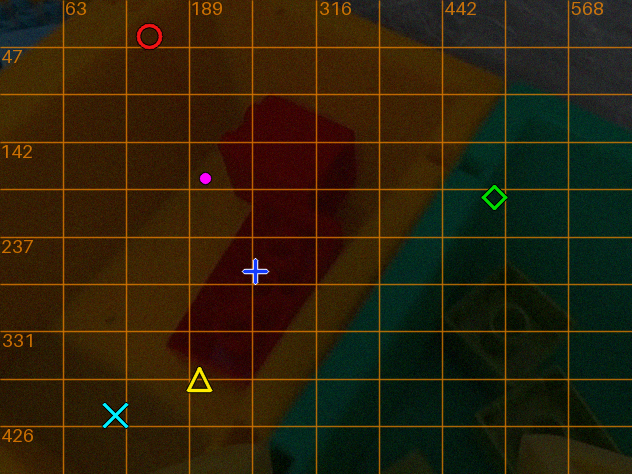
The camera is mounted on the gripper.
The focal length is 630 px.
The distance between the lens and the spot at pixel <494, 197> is 7.0 inches.
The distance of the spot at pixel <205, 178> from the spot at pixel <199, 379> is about 3.3 inches.
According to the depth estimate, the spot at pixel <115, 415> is 8.7 inches from the camera.
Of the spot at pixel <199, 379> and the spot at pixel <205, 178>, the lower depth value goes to the spot at pixel <199, 379>.
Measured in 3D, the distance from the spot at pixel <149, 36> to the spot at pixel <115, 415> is 5.0 inches.
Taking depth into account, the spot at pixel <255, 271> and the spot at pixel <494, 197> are 3.3 inches apart.
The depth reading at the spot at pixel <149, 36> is 8.3 inches.
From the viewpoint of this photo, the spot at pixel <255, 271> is 8.5 inches away.
